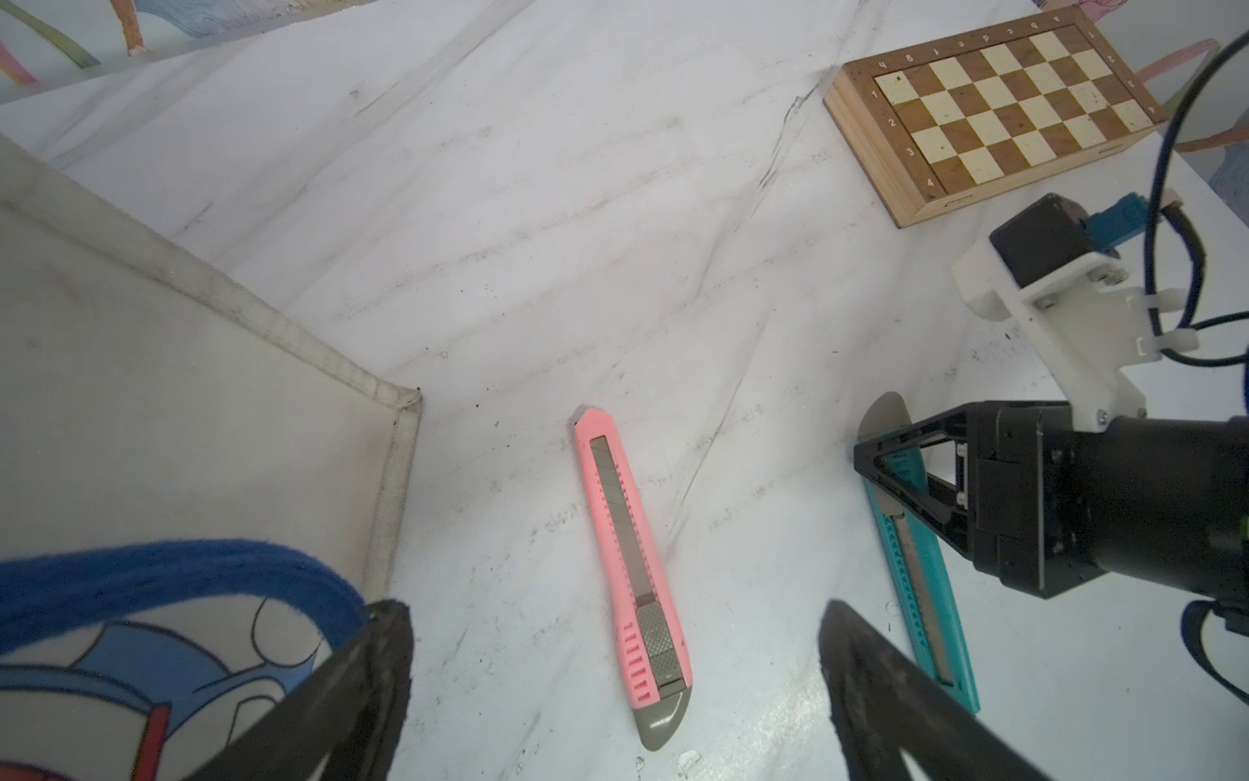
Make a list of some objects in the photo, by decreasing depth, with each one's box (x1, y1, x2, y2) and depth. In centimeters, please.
wooden chess board: [825, 6, 1165, 226]; 31.6 cm
pink utility knife: [575, 409, 692, 751]; 21.9 cm

